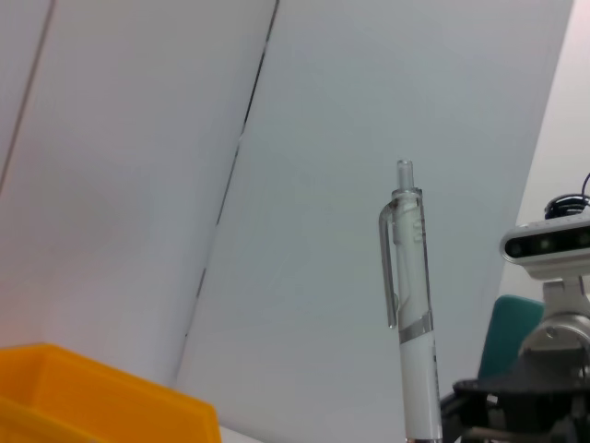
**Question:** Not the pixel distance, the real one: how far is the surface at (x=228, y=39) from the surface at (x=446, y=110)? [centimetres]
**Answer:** roughly 29.5 cm

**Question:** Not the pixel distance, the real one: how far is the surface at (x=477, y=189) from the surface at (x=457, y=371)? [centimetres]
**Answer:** roughly 23.2 cm

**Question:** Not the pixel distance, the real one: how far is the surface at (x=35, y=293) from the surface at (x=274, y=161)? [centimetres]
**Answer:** roughly 38.6 cm

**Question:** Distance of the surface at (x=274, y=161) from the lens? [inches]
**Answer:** Somewhere near 31.5 in.

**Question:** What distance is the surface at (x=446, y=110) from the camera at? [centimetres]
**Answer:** Roughly 73.8 cm from the viewpoint.

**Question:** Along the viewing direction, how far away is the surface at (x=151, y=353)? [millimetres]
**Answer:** Somewhere near 738 mm.

